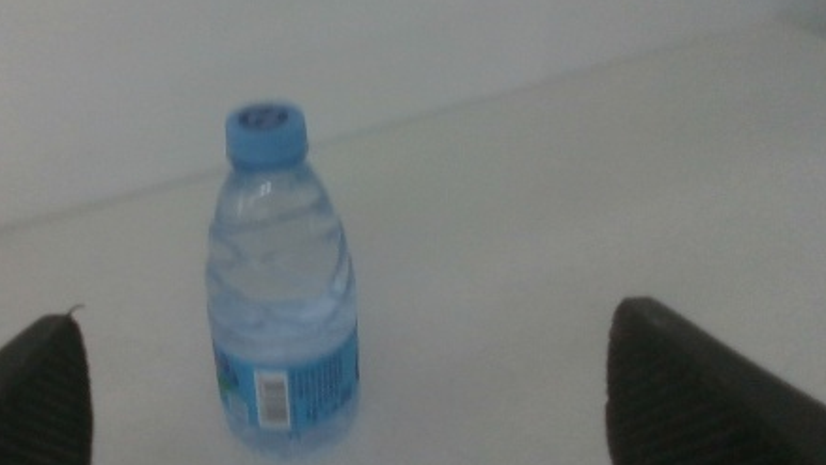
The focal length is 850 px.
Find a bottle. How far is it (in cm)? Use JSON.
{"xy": [305, 360], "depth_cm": 36.7}
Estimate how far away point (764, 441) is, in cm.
8.1
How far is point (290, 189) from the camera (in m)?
0.340
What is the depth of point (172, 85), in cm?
58.7
